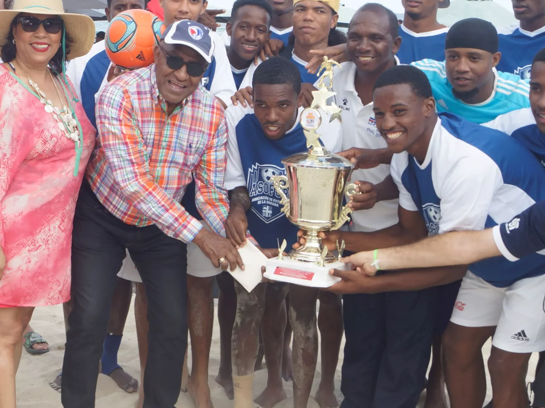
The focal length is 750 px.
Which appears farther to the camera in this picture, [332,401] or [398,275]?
[332,401]

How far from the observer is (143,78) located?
3.98 m

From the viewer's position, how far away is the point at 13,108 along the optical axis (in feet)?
11.6

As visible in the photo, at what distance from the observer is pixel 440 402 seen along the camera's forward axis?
16.1ft

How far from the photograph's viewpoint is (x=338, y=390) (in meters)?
5.21

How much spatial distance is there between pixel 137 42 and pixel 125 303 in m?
1.82

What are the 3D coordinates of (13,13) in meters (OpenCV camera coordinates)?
(-1.26, -0.94, 3.61)

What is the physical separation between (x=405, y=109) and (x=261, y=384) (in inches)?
95.8

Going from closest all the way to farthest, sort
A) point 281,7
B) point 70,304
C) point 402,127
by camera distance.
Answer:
point 402,127, point 70,304, point 281,7

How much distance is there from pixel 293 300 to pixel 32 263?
1.48 meters

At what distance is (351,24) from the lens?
167 inches

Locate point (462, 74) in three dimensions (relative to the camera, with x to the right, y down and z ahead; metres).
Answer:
(0.97, -0.66, 4.03)

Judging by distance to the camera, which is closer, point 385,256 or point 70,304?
point 385,256

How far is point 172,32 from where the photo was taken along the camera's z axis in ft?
12.4

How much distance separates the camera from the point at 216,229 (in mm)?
4234

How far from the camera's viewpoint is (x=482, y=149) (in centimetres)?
370

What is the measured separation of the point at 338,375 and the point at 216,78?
2.36m

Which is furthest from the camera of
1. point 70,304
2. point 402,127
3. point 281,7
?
point 281,7

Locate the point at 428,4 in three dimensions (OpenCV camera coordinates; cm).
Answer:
(99, -128, 505)

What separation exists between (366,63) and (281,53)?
2.64ft

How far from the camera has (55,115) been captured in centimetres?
370

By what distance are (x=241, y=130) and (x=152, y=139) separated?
57 cm

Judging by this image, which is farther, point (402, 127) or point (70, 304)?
point (70, 304)
